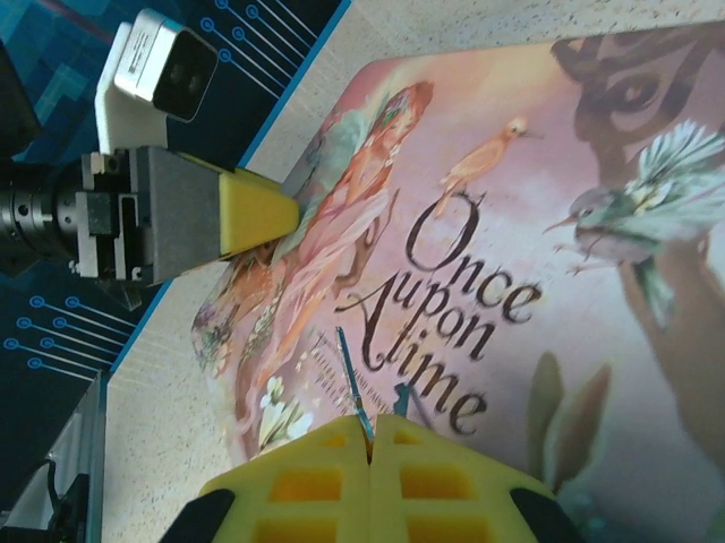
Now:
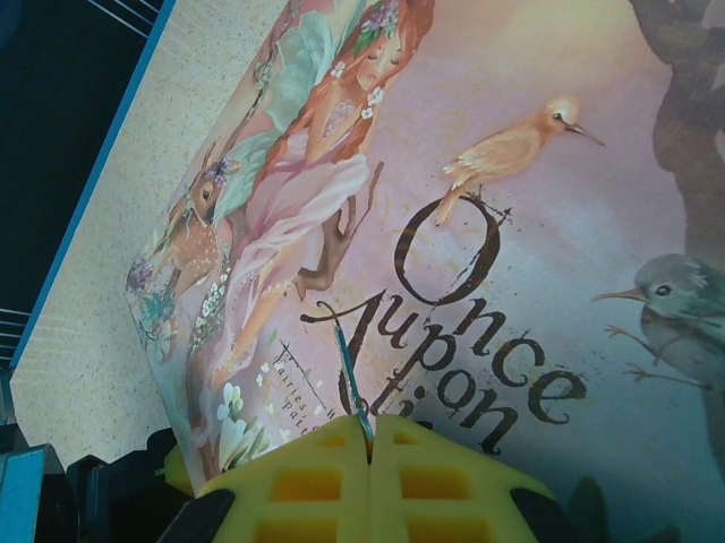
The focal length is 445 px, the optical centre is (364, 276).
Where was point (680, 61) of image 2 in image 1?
moved
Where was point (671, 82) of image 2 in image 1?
moved
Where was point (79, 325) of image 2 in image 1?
[176, 338]
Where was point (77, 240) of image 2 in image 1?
hidden
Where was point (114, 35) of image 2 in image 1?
[252, 94]
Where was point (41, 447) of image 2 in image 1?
moved
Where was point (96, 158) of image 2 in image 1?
hidden
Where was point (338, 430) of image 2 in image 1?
on the gripper
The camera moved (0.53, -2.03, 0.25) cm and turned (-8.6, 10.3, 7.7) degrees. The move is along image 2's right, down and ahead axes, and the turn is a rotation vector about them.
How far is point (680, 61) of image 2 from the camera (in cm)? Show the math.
Same point in image 1: it moved, so can't triangulate
Depth ≈ 8.0 cm
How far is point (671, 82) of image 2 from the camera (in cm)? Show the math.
Same point in image 1: it moved, so can't triangulate
Depth ≈ 8.0 cm
